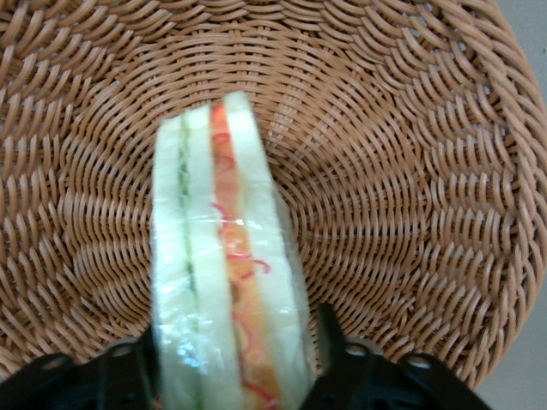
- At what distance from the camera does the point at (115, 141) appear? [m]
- Roughly 0.186 m
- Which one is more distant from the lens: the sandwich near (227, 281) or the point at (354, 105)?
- The point at (354, 105)
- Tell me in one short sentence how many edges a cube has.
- A cube has 12 edges.
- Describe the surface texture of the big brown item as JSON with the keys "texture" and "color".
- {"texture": "woven", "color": "brown"}
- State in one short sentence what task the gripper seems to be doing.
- The gripper seems to be picking up or placing a packaged sandwich.
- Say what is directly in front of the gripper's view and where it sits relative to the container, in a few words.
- Wrapped sandwich in a wicker basket
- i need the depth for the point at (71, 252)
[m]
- Roughly 0.204 m
